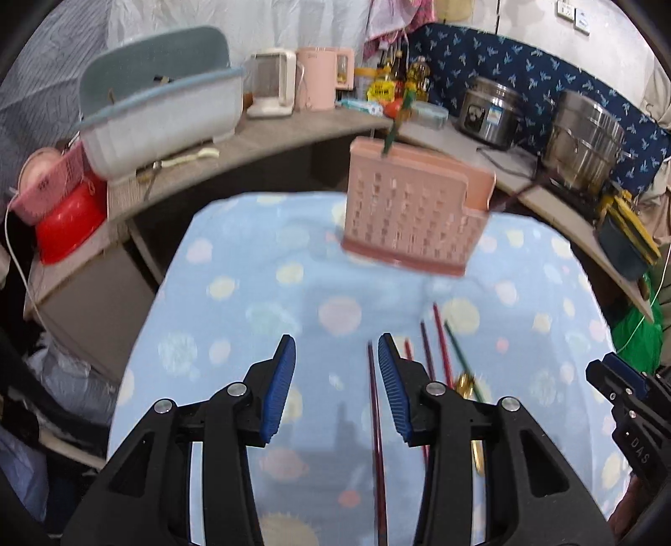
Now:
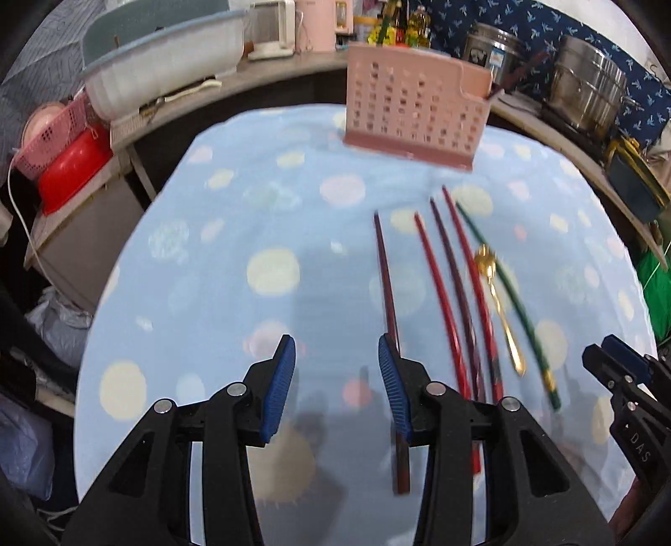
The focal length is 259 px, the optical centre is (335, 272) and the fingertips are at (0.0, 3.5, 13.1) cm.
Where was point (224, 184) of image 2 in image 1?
[226, 294]
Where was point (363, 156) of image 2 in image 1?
[360, 266]
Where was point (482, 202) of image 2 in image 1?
[469, 317]
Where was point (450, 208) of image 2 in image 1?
[438, 330]
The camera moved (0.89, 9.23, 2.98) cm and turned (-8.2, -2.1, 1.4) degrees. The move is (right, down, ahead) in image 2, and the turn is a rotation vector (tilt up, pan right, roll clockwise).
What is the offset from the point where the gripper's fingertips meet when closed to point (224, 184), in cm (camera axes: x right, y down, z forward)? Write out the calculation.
Same point in image 1: (226, 294)
Lens distortion: too large to triangulate
Depth by eye ≈ 27.4 cm
Right of the camera ≈ -13.1 cm
Down from the camera ≈ -10.4 cm
Offset = (right, down, depth) − fingertips = (-13.1, -10.4, 27.4) − (0.0, 3.5, 13.1) = (-13.1, -13.9, 14.3) cm
Would closing now pinch that exact spot? no
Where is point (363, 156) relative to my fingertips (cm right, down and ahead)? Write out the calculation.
Same point in image 1: (360, 266)
Lens distortion: too large to triangulate
Depth by eye ≈ 30.5 cm
Right of the camera ≈ 3.6 cm
Down from the camera ≈ -14.8 cm
Offset = (right, down, depth) − fingertips = (3.6, -14.8, 30.5) − (0.0, 3.5, 13.1) = (3.6, -18.3, 17.4) cm
Would closing now pinch that exact spot? no
